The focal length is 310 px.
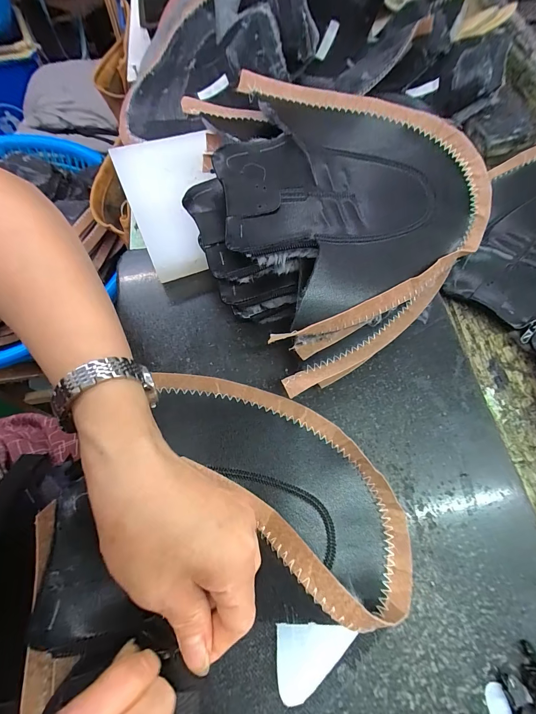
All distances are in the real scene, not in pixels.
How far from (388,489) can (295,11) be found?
1.783ft

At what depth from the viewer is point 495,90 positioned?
0.38 metres

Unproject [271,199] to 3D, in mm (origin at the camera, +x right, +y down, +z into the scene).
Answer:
(3, -122, 240)

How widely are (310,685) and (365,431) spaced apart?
0.16 meters

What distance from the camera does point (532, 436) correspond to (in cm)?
28.4

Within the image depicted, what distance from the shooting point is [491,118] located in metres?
0.40

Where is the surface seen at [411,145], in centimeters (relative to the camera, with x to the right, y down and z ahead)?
(12.7, -18.8, 27.6)

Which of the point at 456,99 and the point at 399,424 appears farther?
the point at 456,99

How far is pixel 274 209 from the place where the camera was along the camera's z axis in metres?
0.24

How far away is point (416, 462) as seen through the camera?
245mm

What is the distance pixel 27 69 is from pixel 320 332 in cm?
152.0

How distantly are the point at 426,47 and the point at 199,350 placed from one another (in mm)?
516

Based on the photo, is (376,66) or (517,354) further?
(376,66)

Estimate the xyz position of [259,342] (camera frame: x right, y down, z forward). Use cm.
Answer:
(-0.8, -1.3, 27.8)

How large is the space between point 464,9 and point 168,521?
765mm

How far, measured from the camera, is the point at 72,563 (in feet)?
0.62

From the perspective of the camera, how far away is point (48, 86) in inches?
36.39

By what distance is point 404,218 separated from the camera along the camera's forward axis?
0.868 ft

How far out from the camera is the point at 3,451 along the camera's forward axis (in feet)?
1.08

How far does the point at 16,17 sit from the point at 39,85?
851 mm

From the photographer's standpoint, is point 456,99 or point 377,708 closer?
point 377,708

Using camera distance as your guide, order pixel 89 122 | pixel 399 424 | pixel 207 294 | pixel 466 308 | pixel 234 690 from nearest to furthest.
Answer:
pixel 234 690 < pixel 399 424 < pixel 207 294 < pixel 466 308 < pixel 89 122

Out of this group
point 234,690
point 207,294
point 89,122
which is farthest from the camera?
point 89,122
